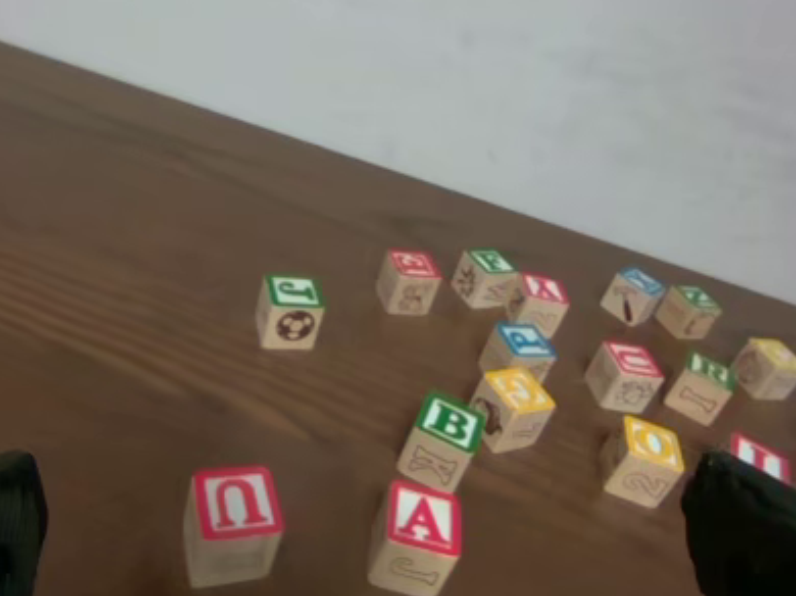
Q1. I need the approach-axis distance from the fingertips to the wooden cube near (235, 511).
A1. 10.8 cm.

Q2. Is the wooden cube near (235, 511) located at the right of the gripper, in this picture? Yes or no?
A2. No.

